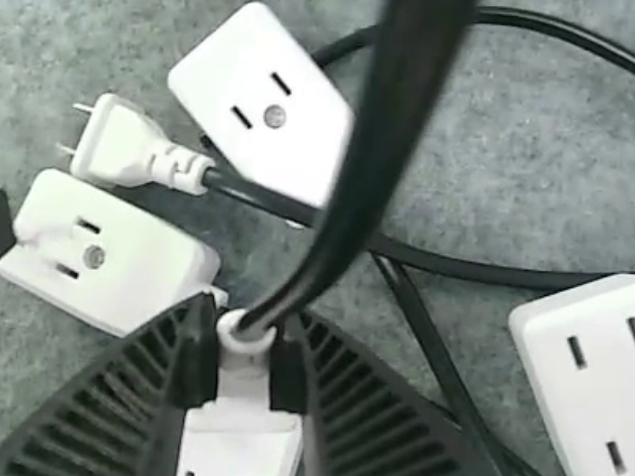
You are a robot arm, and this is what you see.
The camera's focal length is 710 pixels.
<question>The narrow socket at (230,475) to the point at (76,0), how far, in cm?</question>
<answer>14.2 centimeters</answer>
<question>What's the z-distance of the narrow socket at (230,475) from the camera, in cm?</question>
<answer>15.8 centimeters</answer>
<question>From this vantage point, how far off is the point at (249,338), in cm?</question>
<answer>12.3 centimeters</answer>
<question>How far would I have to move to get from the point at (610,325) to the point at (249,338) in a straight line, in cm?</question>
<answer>7.3 centimeters</answer>
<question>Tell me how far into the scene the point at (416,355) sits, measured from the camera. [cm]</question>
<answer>17.4 centimeters</answer>
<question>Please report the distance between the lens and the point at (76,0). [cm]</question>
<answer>20.6 centimeters</answer>
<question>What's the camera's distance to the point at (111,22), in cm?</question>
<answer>20.3 centimeters</answer>
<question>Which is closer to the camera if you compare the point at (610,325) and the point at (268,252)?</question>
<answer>the point at (610,325)</answer>
